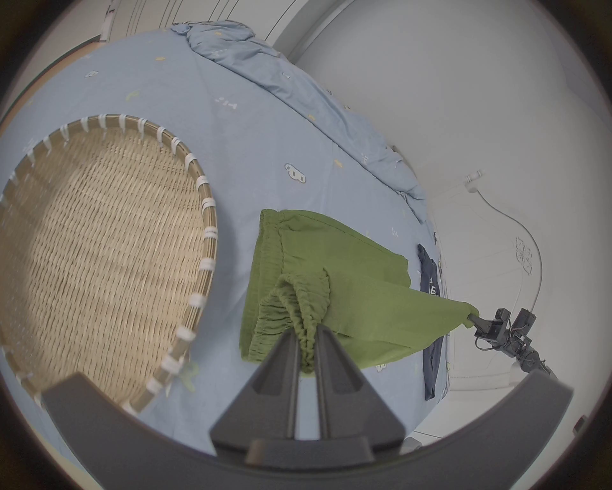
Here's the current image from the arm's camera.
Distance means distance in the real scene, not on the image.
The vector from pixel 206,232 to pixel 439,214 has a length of 146.9 centimeters.
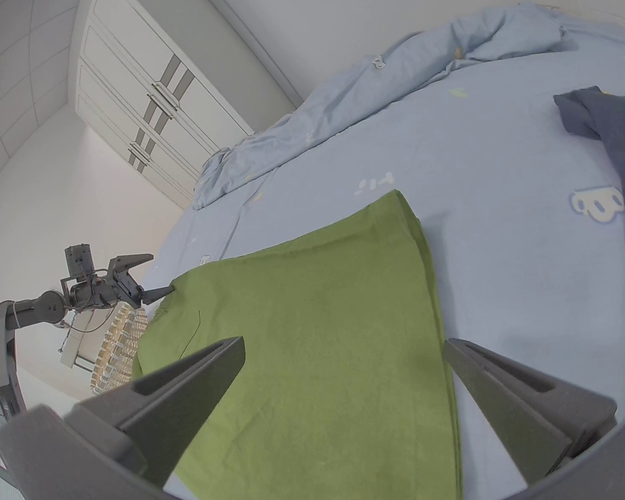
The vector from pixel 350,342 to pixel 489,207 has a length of 15.2 centimeters.
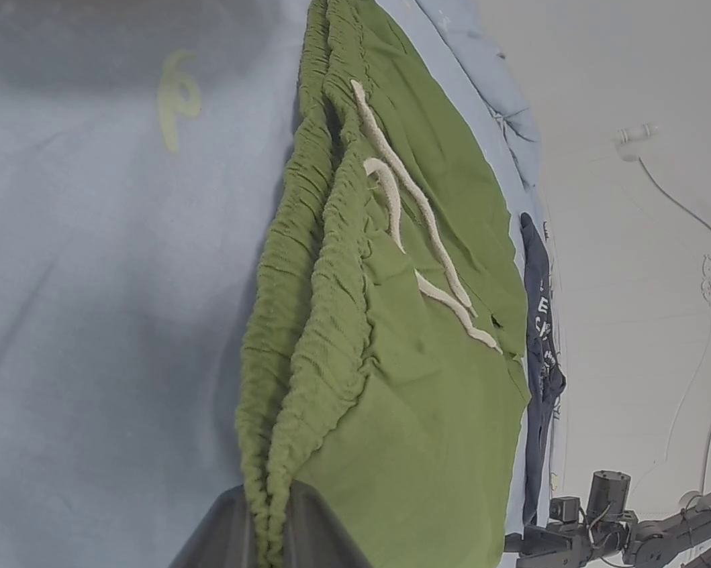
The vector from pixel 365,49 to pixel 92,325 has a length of 22.7 centimeters.
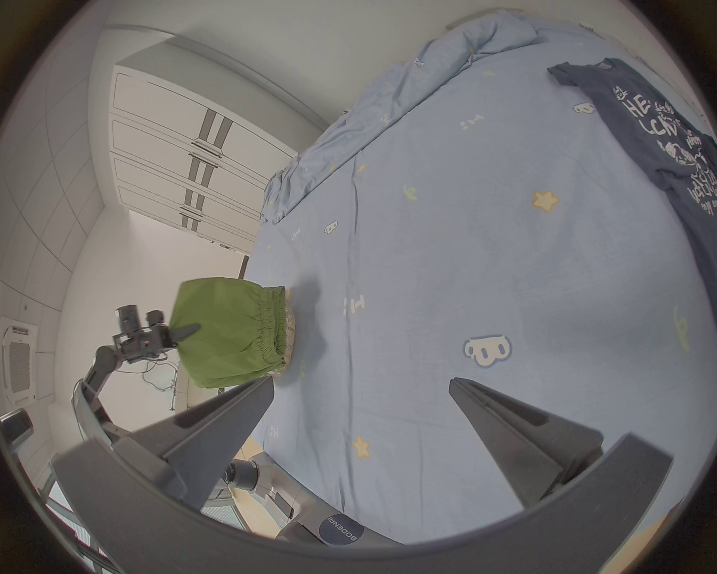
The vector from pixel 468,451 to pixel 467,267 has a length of 22.1 centimeters.
